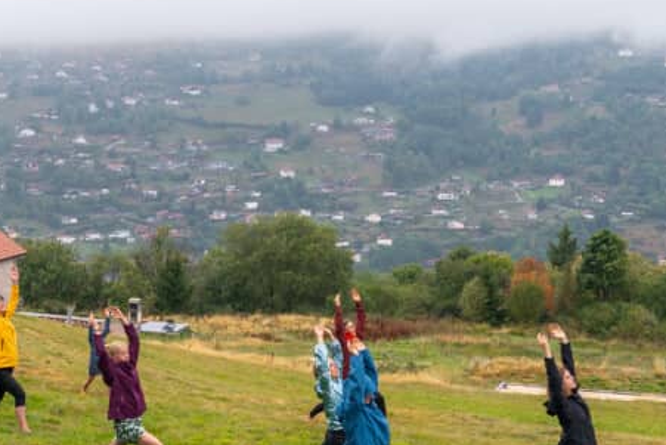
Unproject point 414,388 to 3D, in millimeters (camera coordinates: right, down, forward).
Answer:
(3118, 6532, 38389)

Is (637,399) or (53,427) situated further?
(637,399)

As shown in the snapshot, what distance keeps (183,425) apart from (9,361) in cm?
373

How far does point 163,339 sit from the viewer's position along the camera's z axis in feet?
165

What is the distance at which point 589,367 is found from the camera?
177ft

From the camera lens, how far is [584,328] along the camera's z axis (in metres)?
80.0

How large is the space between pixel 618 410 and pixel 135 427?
27483 mm

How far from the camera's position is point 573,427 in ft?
42.9

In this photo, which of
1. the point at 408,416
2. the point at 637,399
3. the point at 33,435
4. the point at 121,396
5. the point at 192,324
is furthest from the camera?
the point at 192,324

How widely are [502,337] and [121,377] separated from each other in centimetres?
5576

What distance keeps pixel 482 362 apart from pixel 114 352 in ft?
128

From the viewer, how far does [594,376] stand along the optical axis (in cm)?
4910

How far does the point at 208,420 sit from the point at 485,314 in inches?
2568

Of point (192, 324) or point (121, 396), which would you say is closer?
point (121, 396)

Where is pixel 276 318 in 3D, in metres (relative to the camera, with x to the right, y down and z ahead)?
(-4.09, 6.82, 67.78)

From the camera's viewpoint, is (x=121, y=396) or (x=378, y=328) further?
(x=378, y=328)

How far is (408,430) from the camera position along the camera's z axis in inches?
785

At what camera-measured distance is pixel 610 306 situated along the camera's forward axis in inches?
3228

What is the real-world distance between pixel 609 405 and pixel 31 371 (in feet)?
77.7

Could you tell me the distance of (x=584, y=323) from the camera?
81.1m

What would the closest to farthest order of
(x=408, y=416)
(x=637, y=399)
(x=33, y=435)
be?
(x=33, y=435)
(x=408, y=416)
(x=637, y=399)

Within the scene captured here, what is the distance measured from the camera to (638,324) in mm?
75703

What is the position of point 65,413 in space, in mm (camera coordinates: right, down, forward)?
(-5140, 3665, 17915)
